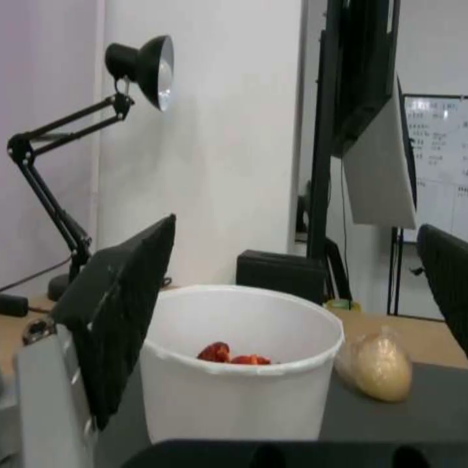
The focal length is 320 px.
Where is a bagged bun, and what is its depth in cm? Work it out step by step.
Position in the image: (378, 364)
Edge pixels: (350, 385), (405, 352)
Apparent span = √((405 - 350)² + (385 - 352)²) = 64 px
True span ≈ 8.7 cm
Depth = focal length · true span / apparent span = 320 · 8.7 / 64 = 43.5 cm
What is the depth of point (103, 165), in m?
0.894
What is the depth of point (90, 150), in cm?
85.5
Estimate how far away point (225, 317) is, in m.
0.448
